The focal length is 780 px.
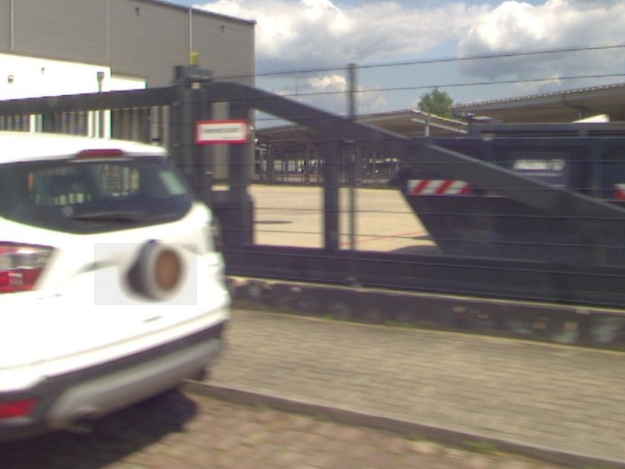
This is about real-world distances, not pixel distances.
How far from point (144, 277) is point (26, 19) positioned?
1472 inches

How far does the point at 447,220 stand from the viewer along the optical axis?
252 inches

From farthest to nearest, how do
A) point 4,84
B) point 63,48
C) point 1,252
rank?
point 63,48, point 4,84, point 1,252

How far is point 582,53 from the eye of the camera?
18.8 feet

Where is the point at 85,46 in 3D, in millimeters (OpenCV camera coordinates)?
(-11882, -9429, 40290)

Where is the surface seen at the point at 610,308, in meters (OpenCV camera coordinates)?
(2.26, 0.53, 6.02)

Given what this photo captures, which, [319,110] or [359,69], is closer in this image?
[359,69]

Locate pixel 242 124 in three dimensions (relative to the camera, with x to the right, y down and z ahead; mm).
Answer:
(-672, -1012, 7420)

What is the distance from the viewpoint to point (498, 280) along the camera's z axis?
6439mm

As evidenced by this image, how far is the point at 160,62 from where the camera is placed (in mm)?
44693

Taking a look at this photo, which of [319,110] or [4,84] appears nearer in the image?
[319,110]

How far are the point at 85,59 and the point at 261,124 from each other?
35805mm

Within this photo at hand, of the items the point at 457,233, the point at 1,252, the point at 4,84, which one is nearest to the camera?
the point at 1,252

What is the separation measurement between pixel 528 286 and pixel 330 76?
2.39 meters

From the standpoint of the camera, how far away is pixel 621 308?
5981 millimetres

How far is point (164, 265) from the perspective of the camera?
13.6 ft

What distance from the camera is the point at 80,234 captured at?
353 cm

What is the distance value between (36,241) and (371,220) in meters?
13.3

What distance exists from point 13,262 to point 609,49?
4.35 metres

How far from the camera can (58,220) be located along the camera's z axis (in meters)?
3.65

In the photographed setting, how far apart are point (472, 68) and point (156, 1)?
40.8 metres

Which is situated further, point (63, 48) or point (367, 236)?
point (63, 48)

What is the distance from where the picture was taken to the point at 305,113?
732 centimetres
